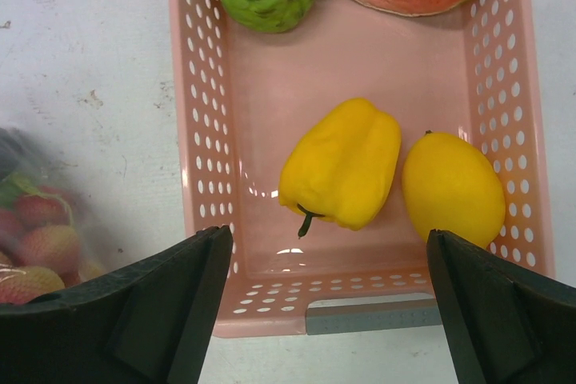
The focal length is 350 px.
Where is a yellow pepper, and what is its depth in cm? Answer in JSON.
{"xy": [341, 163], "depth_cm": 21.1}
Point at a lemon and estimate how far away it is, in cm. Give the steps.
Location: (454, 196)
Opposite edges: (403, 183), (503, 194)
Span in pixels = √((503 − 403)² + (194 − 183)²) = 101 px
Real span ≈ 6.2 cm
Depth = focal length × real span / span in pixels = 350 × 6.2 / 101 = 21.5 cm
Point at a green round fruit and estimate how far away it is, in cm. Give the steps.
Location: (270, 16)
Opposite edges: (230, 16), (304, 16)
Span in pixels = 304 − 230 = 74 px
Real span ≈ 5.4 cm
Depth = focal length × real span / span in pixels = 350 × 5.4 / 74 = 25.5 cm
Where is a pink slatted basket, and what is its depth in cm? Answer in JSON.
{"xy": [442, 68], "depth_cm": 27.8}
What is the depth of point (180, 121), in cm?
20.0
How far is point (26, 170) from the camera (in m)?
0.26
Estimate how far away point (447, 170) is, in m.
0.21
